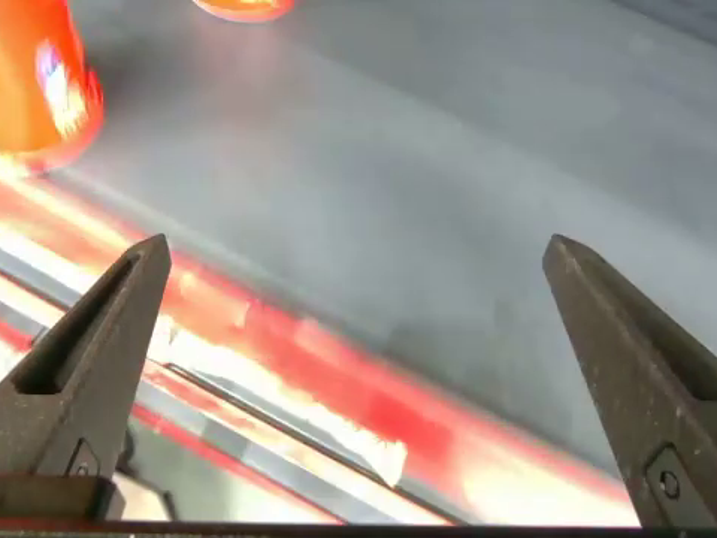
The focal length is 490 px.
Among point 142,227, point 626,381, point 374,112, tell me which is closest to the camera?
point 626,381

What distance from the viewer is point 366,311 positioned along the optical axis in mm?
216

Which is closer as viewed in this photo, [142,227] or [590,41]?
[142,227]

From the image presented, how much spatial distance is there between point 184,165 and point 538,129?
0.641 ft

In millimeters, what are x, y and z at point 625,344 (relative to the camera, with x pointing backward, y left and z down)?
(-95, -49, 14)

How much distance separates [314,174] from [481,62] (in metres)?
0.138

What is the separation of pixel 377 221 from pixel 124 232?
0.115 meters

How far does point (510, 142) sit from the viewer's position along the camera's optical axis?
280mm

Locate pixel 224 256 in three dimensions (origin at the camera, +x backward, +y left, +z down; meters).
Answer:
(-0.212, 0.058, -0.005)

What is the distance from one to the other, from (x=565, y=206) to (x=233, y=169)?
0.562ft

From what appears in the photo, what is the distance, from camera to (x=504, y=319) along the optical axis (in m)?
0.230

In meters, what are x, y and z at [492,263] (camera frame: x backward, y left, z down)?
(-0.242, -0.064, -0.002)

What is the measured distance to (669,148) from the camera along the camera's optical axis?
303mm

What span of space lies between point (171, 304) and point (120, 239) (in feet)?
0.121

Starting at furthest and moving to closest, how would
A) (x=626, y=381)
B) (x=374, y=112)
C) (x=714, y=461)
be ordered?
(x=374, y=112)
(x=626, y=381)
(x=714, y=461)

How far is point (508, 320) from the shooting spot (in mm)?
230

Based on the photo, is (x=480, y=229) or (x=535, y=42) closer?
(x=480, y=229)

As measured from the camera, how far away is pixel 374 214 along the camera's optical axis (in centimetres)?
23.9

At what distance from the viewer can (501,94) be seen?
0.295 metres

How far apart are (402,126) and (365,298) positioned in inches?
4.11

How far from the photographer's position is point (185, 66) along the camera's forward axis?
0.847ft

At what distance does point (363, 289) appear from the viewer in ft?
0.724

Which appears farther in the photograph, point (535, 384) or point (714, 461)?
point (535, 384)
